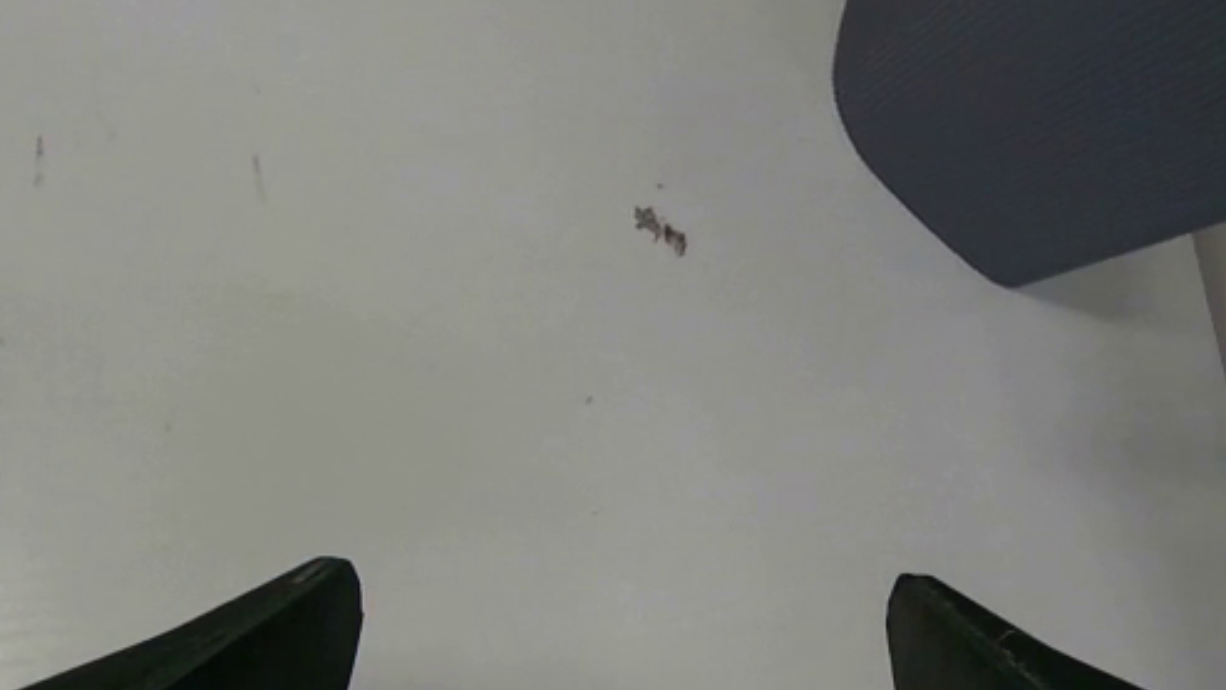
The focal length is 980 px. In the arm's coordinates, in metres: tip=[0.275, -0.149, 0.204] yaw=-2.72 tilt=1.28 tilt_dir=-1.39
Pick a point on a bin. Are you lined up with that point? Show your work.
Bin: pixel (1105, 100)
Going straight down, the gripper lands at: (260, 688)
Offset right in the image: about 0.303 m
Offset up in the image: about 0.275 m
Image right, in the arm's axes = (cos(yaw), sin(yaw)) = (cos(-2.72), sin(-2.72)) = (-0.912, -0.409)
Image up, in the arm's axes = (-sin(yaw), cos(yaw)) = (0.409, -0.912)
Move = offset right * image right + offset up * image up = 0.303 * (-0.912, -0.409) + 0.275 * (0.409, -0.912) = (-0.164, -0.375) m
New position = tip + move = (0.275, -0.149) + (-0.164, -0.375) = (0.111, -0.524) m
Length of the move = sqrt((-0.164)^2 + (-0.375)^2) = 0.409 m
Lined up (within 0.02 m)? 0.409 >= 0.02, so no
